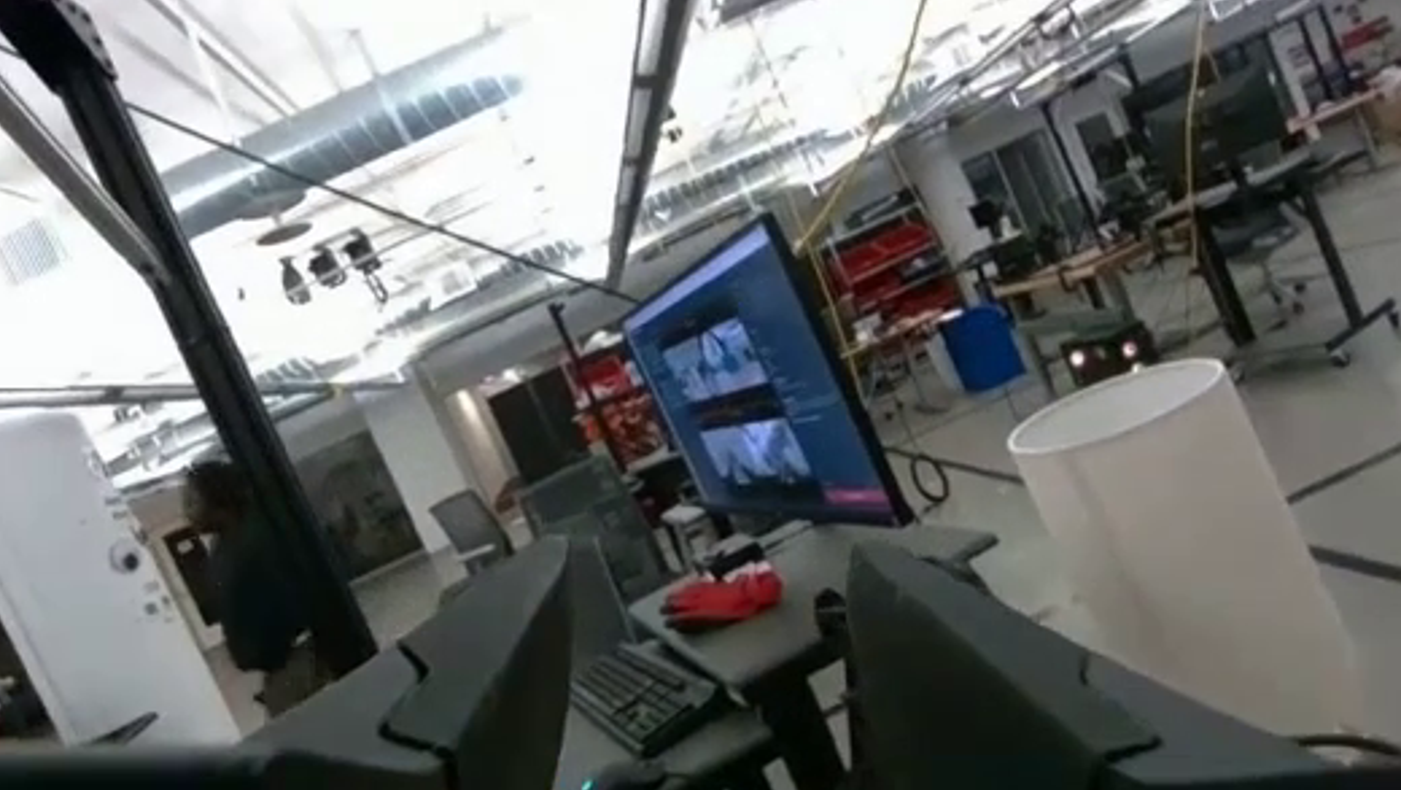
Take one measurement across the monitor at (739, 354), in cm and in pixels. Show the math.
Real size ≈ 41.9 cm
Endpoints: (698, 263), (814, 521)
Size in pixels = √((814 - 698)² + (521 - 263)²) = 283 px
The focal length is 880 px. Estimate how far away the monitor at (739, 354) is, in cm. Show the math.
Depth = focal length · real size / size in pixels = 880 · 41.9 / 283 = 130.3 cm
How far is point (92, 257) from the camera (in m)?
3.599
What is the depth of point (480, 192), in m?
5.170
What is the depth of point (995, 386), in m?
6.433
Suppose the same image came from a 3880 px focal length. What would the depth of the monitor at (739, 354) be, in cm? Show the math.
Depth = focal length · real size / size in pixels = 3880 · 41.9 / 283 = 574.5 cm
